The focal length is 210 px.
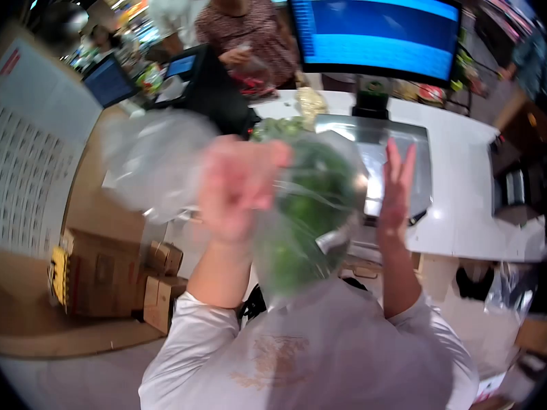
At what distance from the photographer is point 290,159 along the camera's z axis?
178mm

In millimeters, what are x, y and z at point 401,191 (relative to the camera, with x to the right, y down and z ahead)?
(170, -18, 243)

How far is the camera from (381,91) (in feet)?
1.599

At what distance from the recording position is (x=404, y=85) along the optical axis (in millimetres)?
968

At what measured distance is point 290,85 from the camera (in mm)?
1102

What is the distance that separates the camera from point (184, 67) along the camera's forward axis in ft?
1.522

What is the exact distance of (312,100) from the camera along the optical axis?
0.651 meters

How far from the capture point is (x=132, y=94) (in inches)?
26.05

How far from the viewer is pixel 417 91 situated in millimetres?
921

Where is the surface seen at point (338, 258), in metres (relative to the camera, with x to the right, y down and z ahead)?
(0.084, 0.071, 0.259)

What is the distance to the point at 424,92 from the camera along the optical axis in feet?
2.896
